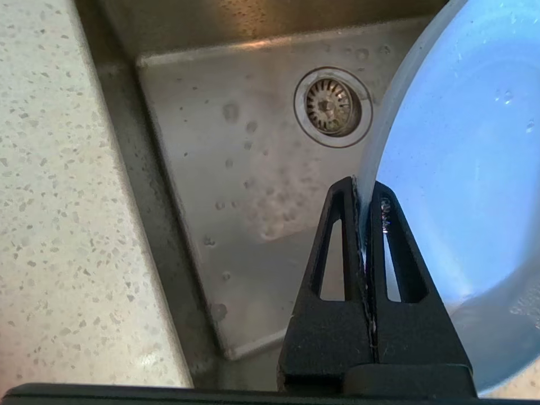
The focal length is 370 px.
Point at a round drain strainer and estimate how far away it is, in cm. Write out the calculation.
Location: (333, 106)
Edges: (333, 68), (333, 147)
Apparent size = 147 - 68 = 79 px
Physical size: about 11.3 cm
Distance = focal length * physical size / apparent size = 370 * 11.3 / 79 = 52.9 cm
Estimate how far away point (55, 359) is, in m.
0.20
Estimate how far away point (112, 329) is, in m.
0.21
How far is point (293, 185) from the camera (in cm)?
48.7
